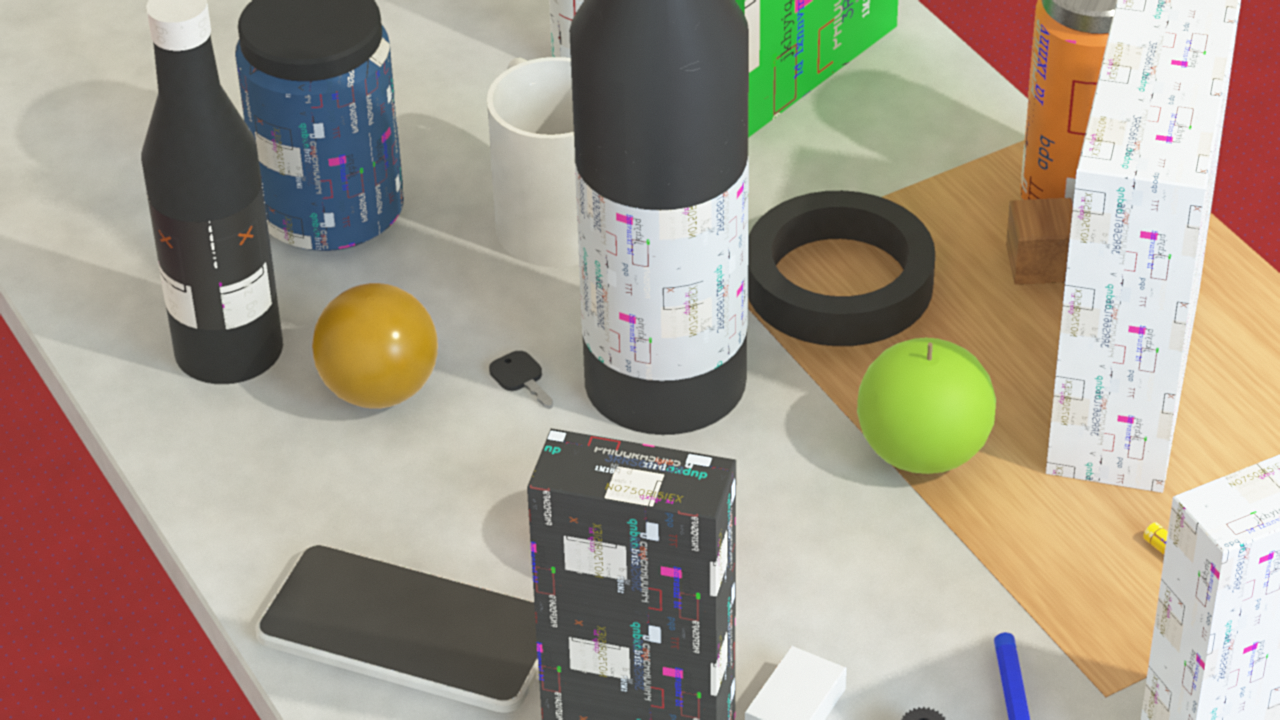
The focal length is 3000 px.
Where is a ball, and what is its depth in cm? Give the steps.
Pixel: (375, 345)
Endpoints: (330, 301), (418, 389)
Size in the image = √((418 − 330)² + (389 − 301)²) = 124 px
True size ≈ 6.6 cm
Depth = focal length × true size / size in the image = 3000 × 6.6 / 124 = 159.7 cm
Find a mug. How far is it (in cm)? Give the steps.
Pixel: (534, 161)
Endpoints: (528, 61), (536, 264)
Size in the image = √((536 − 528)² + (264 − 61)²) = 203 px
True size ≈ 11.4 cm
Depth = focal length × true size / size in the image = 3000 × 11.4 / 203 = 168.5 cm
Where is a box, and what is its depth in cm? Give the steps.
Pixel: (633, 580)
Endpoints: (532, 574), (735, 574)
Size in the image = 735 − 532 = 203 px
True size ≈ 9.2 cm
Depth = focal length × true size / size in the image = 3000 × 9.2 / 203 = 136.0 cm
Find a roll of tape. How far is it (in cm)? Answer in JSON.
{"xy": [831, 311], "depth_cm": 162.4}
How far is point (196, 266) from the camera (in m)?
1.570
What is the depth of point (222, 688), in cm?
252.3
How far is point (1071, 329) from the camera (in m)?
1.492
